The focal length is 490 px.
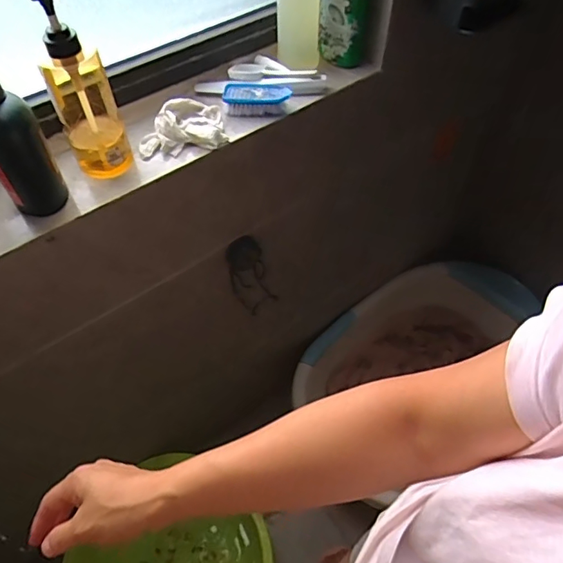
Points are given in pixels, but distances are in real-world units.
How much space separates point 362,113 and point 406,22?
0.558ft

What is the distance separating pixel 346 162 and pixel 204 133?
0.37 m

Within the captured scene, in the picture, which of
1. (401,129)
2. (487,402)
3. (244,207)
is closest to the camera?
(487,402)

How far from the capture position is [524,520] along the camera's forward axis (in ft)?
0.82

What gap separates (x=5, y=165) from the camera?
519 mm

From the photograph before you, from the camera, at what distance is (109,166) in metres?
0.62

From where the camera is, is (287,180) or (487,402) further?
(287,180)

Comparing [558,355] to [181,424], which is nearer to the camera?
[558,355]

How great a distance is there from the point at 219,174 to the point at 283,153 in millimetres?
124

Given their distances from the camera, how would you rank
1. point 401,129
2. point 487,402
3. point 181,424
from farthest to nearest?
point 181,424 → point 401,129 → point 487,402

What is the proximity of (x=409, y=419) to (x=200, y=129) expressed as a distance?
0.46 metres

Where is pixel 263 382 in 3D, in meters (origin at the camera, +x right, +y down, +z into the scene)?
(-0.046, 0.255, 1.257)

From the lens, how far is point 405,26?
2.277ft

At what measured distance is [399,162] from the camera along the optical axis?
112.2 cm

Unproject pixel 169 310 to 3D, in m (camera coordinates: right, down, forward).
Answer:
(-0.209, 0.052, 0.901)

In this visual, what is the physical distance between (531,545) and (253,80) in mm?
647

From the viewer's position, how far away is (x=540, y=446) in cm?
27.7

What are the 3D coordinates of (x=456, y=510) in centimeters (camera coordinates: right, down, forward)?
(10.3, 13.5, 29.9)

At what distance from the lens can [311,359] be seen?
1306mm

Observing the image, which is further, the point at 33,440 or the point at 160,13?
the point at 33,440

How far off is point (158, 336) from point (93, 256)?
13.09 inches

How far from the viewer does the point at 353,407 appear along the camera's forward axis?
0.36m

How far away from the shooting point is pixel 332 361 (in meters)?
1.32
